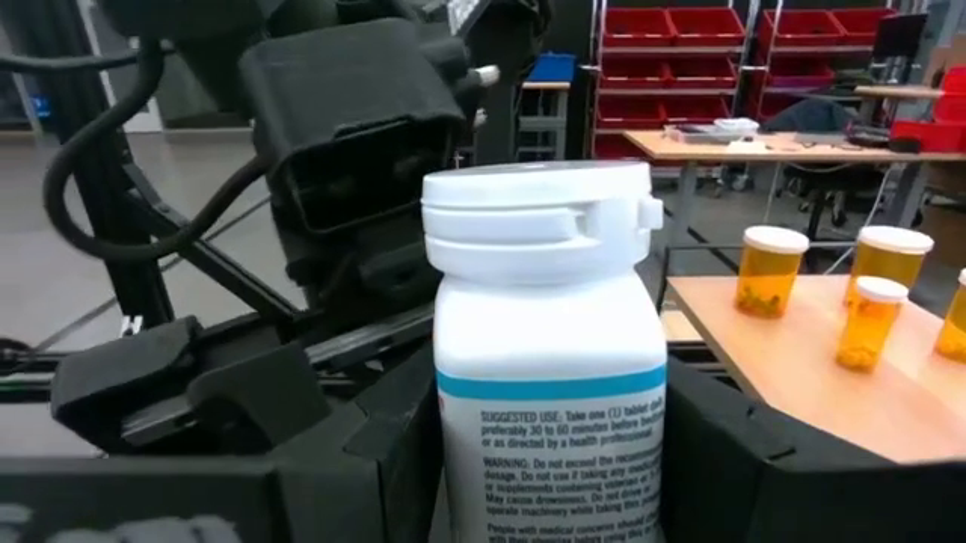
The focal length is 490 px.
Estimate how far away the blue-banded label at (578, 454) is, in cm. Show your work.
Real span ~ 3.4 cm
Edge pixels: (446, 454), (660, 454)
Span in the image = 660 - 446 = 214 px
Distance from the camera = focal length * real span / span in the image = 490 * 3.4 / 214 = 7.8 cm
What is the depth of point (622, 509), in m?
0.076
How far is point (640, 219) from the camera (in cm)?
7.8
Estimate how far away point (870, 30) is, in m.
3.817
